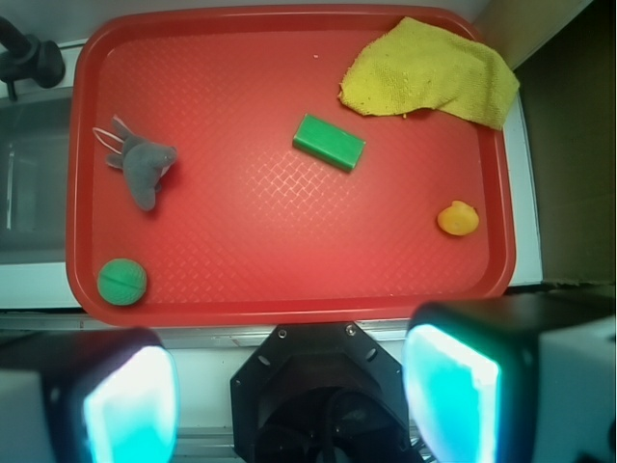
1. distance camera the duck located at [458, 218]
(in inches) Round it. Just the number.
11
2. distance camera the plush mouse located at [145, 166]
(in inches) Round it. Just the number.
10
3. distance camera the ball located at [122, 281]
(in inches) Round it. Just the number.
11
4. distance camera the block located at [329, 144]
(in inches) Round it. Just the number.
12
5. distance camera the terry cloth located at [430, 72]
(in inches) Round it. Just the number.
12
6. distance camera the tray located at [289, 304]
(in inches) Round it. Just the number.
11
